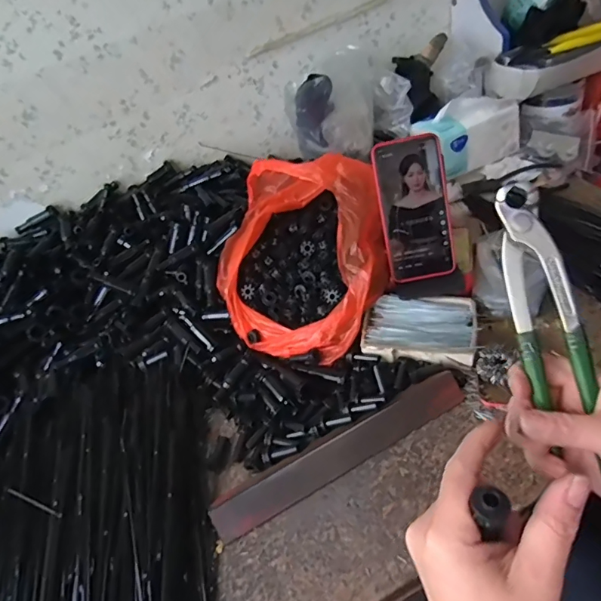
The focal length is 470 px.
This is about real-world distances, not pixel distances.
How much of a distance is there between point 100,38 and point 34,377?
0.47 metres

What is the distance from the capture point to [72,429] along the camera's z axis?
0.54m

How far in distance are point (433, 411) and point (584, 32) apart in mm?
659

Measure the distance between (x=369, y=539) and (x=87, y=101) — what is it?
67.8 cm

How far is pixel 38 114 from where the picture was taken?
0.66 meters

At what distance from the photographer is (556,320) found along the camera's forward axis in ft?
1.82

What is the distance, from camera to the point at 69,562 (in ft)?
1.44

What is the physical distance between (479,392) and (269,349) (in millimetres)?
247

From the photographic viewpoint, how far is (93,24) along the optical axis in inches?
24.61

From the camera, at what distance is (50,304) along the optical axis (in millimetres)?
651

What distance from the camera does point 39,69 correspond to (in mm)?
630

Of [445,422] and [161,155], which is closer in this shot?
[445,422]

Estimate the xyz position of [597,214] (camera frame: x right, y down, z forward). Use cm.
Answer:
(40.5, -11.7, 63.6)

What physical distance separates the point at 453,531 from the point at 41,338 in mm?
597

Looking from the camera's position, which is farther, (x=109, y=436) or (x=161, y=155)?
(x=161, y=155)

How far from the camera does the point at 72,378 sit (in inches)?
23.29

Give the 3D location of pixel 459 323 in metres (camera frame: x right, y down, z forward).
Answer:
(0.186, 0.027, 0.546)

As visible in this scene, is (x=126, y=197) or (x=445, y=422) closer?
(x=445, y=422)

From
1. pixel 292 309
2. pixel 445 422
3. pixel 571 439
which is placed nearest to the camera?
pixel 571 439

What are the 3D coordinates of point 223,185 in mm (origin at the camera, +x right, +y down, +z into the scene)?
(-125, -187, 759)

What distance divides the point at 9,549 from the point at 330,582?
1.020 ft

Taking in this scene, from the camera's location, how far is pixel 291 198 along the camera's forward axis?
2.131ft

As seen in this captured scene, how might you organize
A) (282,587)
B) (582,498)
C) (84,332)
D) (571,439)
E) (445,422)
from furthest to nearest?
(84,332) > (445,422) > (282,587) > (571,439) > (582,498)
